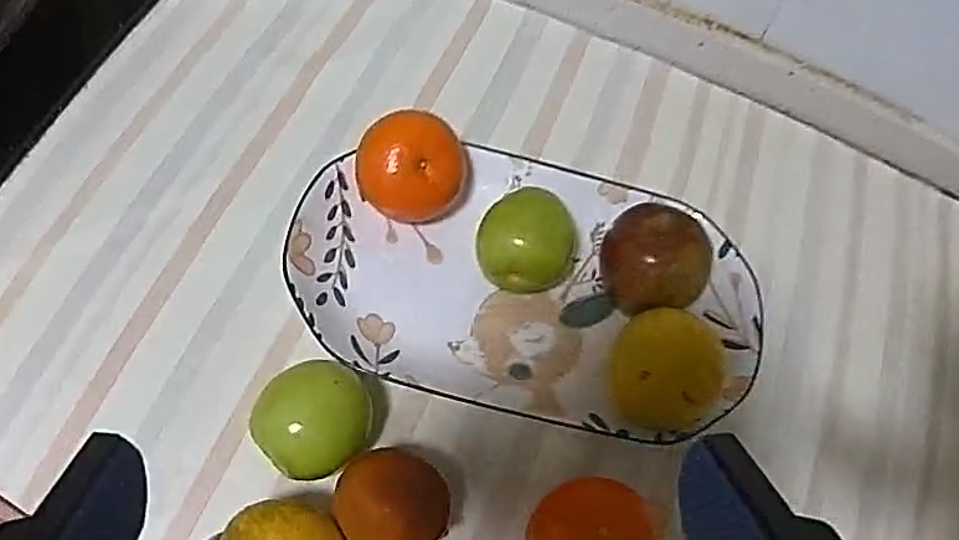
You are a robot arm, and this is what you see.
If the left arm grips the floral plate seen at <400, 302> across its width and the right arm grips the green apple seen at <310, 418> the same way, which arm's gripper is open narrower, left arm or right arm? right arm
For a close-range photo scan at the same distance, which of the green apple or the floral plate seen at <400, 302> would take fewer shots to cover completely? the green apple
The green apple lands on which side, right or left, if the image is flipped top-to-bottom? left
